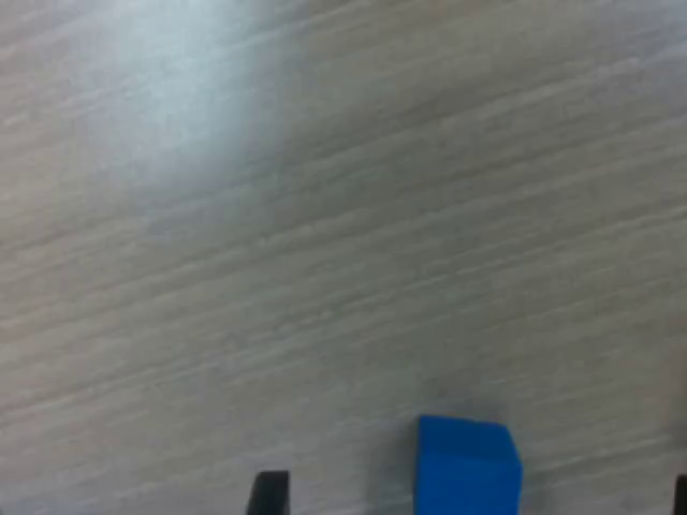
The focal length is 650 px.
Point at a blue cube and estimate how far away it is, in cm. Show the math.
Position in the image: (468, 461)
Endpoints: (418, 465), (521, 465)
Size in the image = 521 - 418 = 103 px
Real size ≈ 2.5 cm
Distance = focal length · real size / size in the image = 650 · 2.5 / 103 = 15.8 cm
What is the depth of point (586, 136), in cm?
17.7
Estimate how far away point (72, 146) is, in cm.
18.9
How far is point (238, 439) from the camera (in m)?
0.197
